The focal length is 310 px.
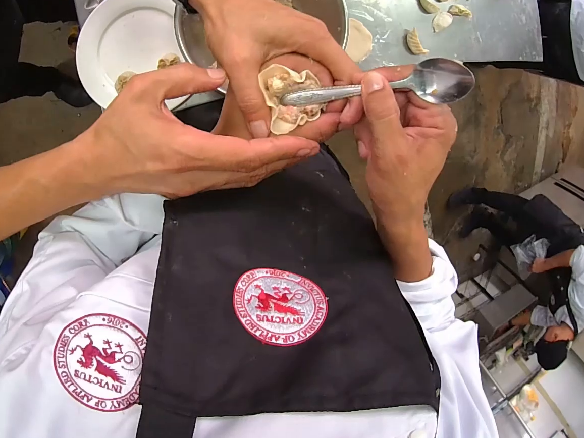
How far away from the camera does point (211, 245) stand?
21.1 centimetres

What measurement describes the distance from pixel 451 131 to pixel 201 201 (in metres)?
0.201

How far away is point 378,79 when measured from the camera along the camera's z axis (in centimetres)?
19.1

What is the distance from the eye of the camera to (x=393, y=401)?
149mm

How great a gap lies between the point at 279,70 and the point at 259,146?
0.211ft

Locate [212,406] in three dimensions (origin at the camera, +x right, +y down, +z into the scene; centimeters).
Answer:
(-3.8, 9.9, 13.7)

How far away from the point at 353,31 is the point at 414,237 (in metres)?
0.477

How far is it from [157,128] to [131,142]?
0.023 m

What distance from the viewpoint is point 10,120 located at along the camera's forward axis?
91.6 cm

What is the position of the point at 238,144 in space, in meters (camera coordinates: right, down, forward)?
(-0.034, -0.048, 0.195)

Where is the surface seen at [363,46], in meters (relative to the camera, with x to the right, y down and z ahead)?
(0.156, -0.344, 0.552)

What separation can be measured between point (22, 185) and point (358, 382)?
295mm

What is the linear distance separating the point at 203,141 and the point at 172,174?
0.105ft

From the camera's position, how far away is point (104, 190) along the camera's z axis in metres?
0.216

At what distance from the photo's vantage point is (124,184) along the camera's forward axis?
0.212 meters

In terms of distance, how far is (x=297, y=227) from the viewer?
0.874ft

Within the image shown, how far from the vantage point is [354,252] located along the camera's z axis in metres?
0.283

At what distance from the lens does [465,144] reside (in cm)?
188.8
